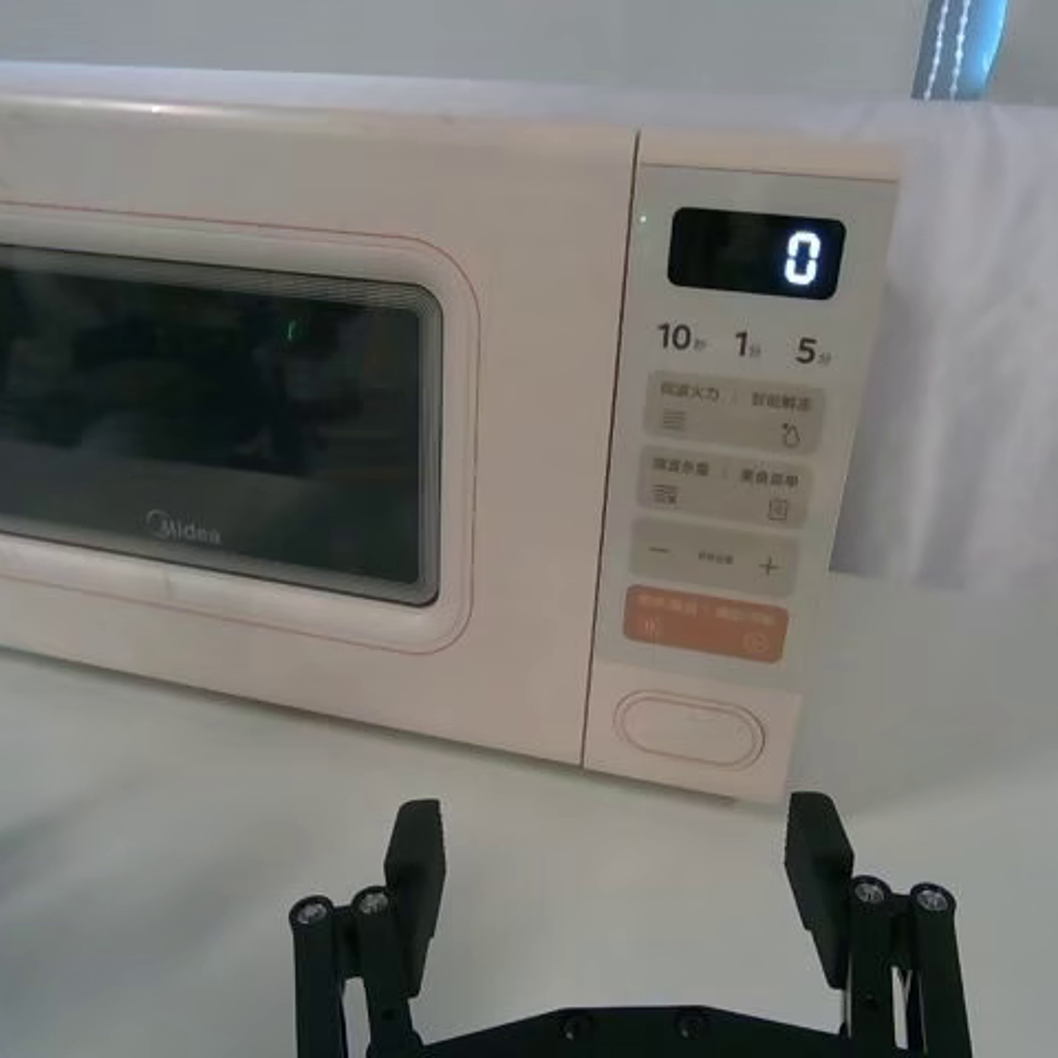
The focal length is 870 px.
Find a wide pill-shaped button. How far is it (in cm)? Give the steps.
Location: (686, 728)
Edge pixels: (613, 716), (763, 741)
Size in the image = √((763 - 613)² + (741 - 716)²) = 152 px
Actual size ≈ 5.9 cm
Depth = focal length × actual size / size in the image = 870 × 5.9 / 152 = 33.8 cm
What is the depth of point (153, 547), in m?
0.376
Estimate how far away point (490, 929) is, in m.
0.298
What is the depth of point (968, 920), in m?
0.318
